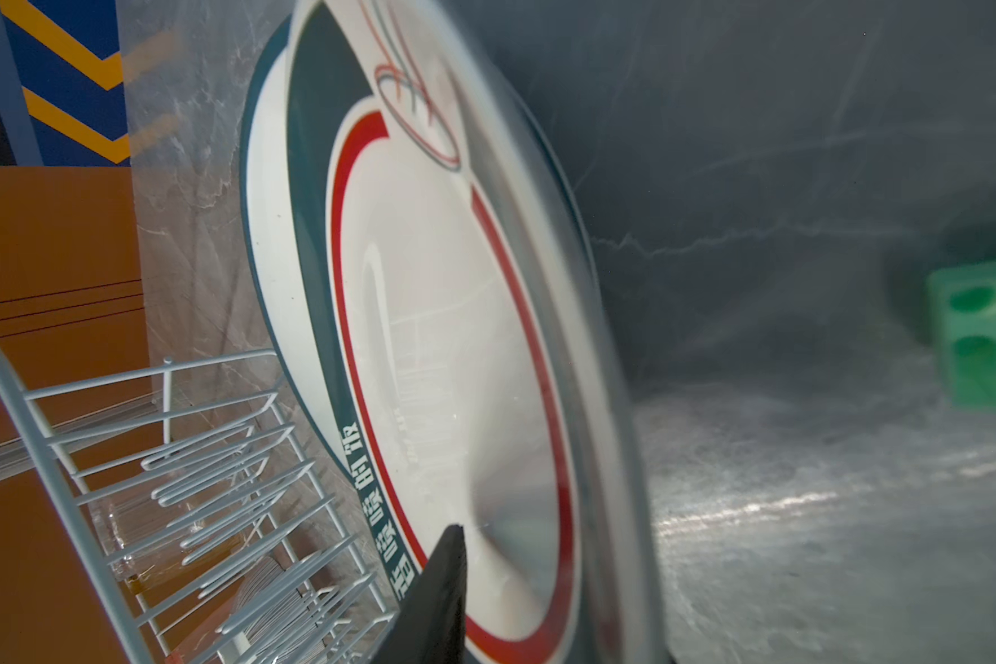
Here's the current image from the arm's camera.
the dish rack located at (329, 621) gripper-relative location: Left: 17.3 centimetres, then down: 27.9 centimetres, then forward: 12.9 centimetres
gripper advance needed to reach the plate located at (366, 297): 6.8 centimetres
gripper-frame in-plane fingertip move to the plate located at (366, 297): Left: 5.7 centimetres, then up: 3.4 centimetres
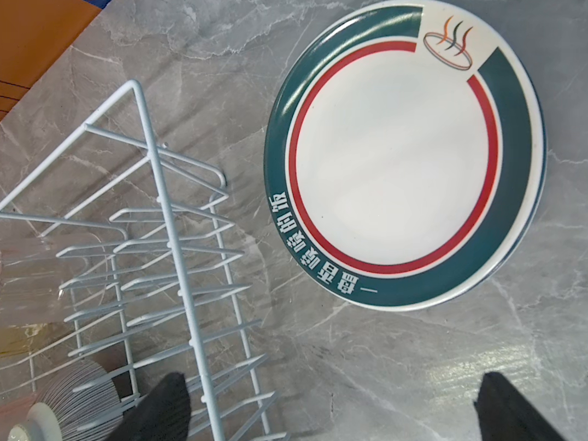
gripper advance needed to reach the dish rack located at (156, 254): 24.6 centimetres
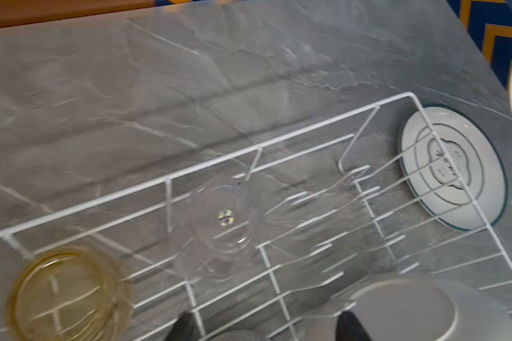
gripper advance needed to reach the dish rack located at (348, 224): 28.4 centimetres
